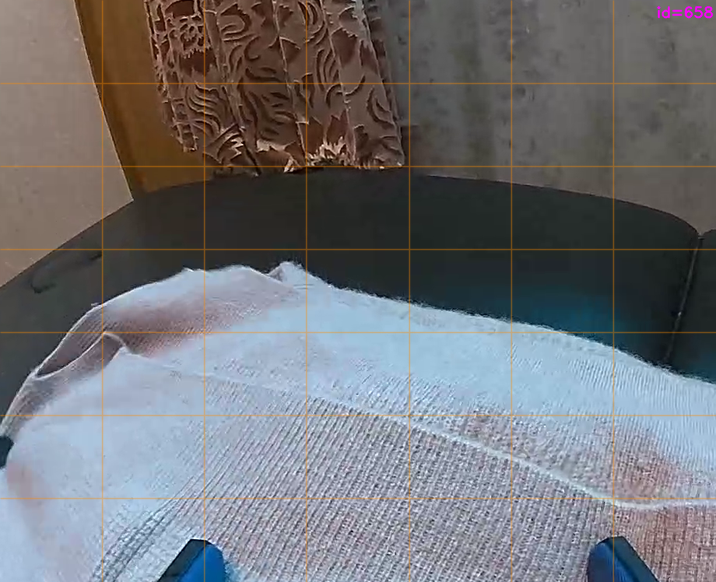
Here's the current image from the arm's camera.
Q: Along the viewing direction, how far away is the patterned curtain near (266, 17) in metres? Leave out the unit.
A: 0.543
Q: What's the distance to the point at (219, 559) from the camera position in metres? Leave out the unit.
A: 0.114
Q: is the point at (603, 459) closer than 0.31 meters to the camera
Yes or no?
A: Yes
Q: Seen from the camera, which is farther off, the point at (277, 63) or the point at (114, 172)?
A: point at (114, 172)
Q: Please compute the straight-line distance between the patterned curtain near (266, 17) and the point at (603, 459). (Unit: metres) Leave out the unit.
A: 0.617
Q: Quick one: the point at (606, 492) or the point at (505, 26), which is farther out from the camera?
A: point at (505, 26)
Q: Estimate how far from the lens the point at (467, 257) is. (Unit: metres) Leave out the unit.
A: 0.341
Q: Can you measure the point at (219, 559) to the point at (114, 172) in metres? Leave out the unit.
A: 1.931
